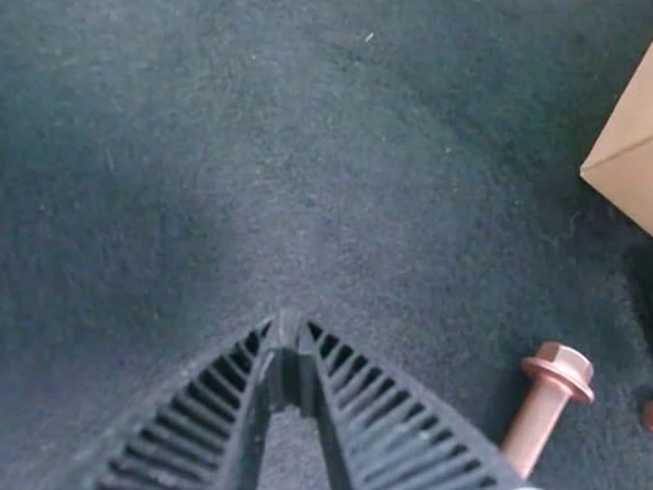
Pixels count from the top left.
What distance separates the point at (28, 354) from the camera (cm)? 18.2 cm
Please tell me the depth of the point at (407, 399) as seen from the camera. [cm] 10.5 cm
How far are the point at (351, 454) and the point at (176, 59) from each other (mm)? 163 mm
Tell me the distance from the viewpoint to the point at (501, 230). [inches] 8.7 in
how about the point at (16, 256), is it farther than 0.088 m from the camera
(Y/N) Y
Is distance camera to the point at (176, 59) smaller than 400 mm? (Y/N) Y
